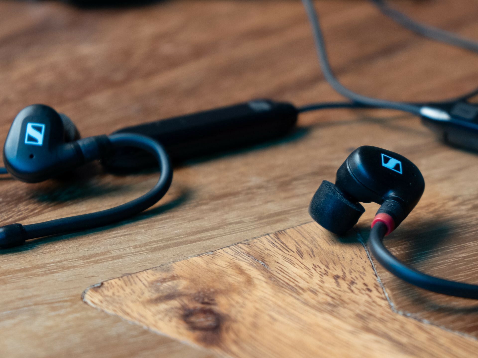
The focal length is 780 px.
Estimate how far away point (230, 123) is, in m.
0.214
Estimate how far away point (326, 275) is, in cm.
17.1
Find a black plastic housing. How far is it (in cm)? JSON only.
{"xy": [209, 132], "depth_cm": 21.1}
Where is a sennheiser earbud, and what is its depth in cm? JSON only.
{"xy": [368, 188], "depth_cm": 17.6}
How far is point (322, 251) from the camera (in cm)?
17.7
